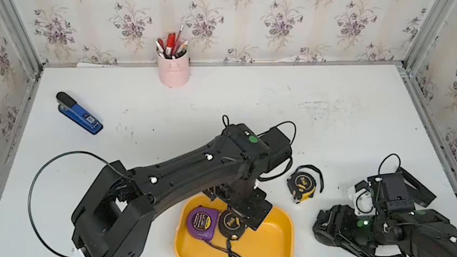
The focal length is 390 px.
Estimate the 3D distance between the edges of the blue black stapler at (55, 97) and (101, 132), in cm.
16.4
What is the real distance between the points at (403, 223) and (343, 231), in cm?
16.0
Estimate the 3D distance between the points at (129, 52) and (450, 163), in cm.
97.1
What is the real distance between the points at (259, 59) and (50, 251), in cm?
91.1
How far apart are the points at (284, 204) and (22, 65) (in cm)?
87.6
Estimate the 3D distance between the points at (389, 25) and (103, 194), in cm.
100.8
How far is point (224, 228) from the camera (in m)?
0.867
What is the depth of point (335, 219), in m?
0.801
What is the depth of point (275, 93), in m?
1.162
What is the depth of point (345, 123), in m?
1.094
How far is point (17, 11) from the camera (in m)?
1.099
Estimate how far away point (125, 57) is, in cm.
123.5
